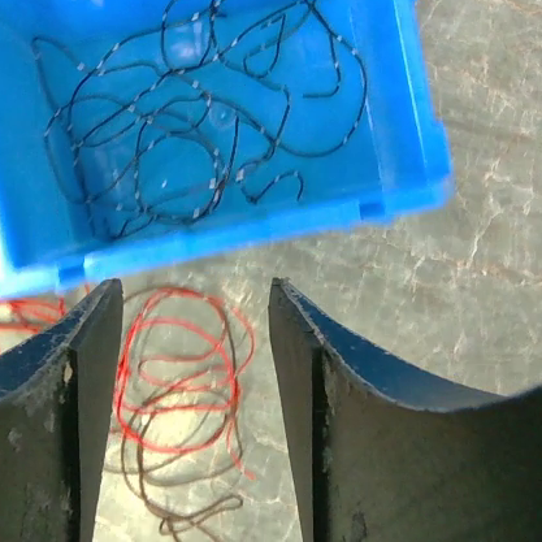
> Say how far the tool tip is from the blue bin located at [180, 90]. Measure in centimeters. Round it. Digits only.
20
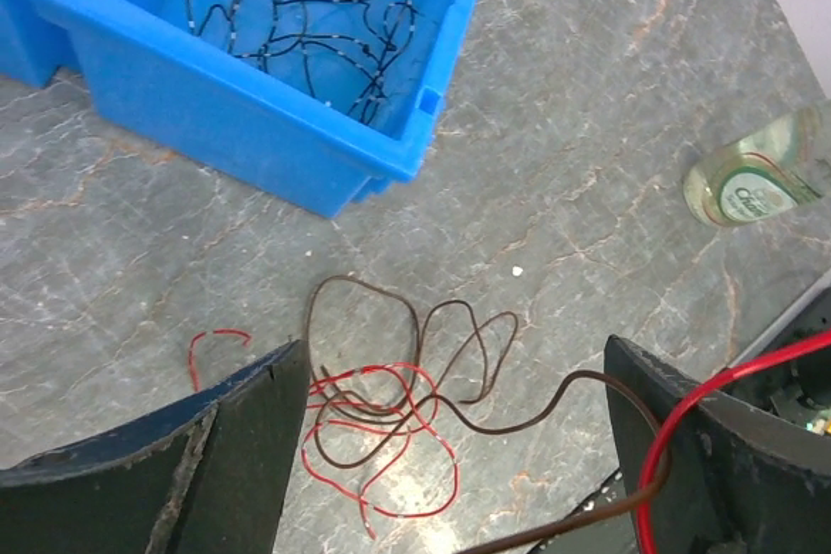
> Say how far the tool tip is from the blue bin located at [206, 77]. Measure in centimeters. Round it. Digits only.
14
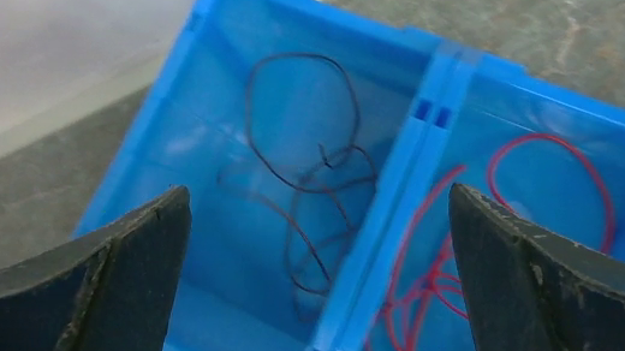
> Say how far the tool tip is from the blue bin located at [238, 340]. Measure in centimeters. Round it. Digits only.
17
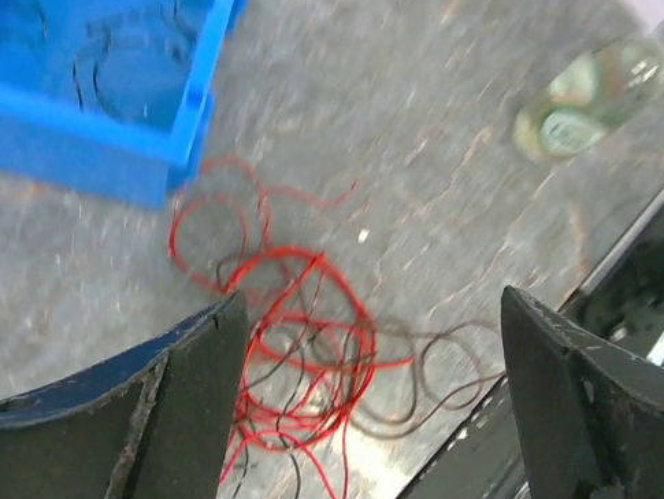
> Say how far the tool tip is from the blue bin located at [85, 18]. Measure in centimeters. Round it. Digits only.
34
